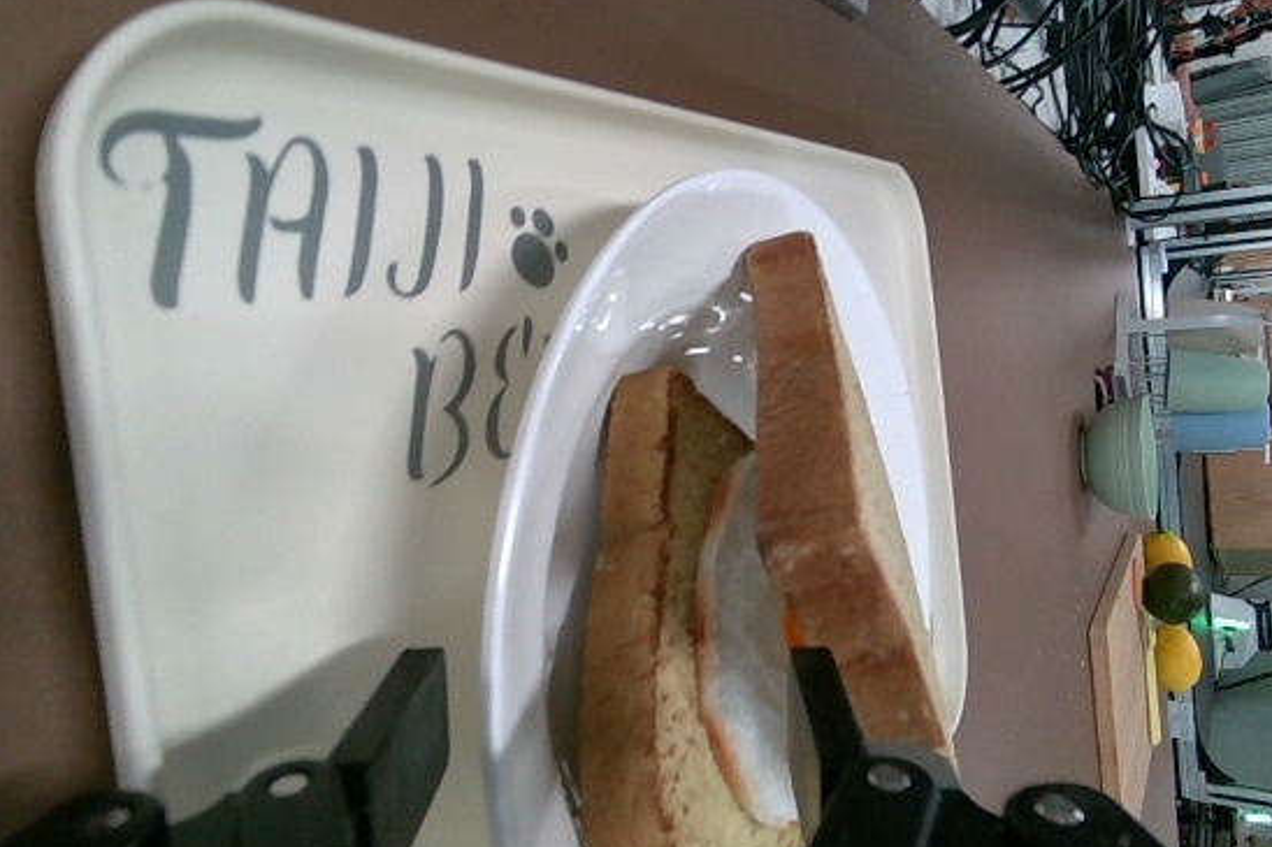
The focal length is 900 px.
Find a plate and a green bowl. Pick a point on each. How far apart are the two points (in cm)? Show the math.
Plate: at (658, 302), depth ≈ 23.4 cm
Green bowl: at (1117, 453), depth ≈ 84.6 cm
Difference across the image ≈ 43.8 cm
Depth difference = 84.6 − 23.4 = 61.2 cm
Straight-line distance = √(difference across the image² + depth difference²) = √(43.8² + 61.2²) = 75.3 cm
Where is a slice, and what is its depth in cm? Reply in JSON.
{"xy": [834, 548], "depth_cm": 16.0}
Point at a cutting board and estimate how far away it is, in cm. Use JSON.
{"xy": [1126, 715], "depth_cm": 90.1}
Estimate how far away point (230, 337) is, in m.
0.153
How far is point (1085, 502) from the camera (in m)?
0.863
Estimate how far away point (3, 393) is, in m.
0.124
